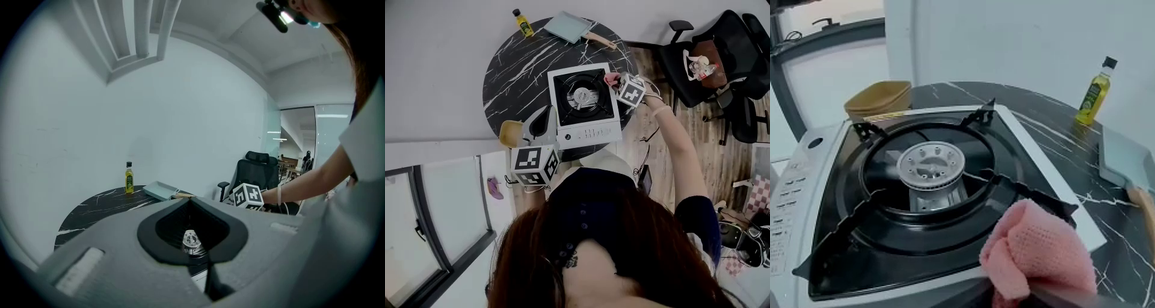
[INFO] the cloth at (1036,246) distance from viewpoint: 3.0in.
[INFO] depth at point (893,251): 4.4in.
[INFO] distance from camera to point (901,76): 32.4in.
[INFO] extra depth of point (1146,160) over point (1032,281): 9.1in.
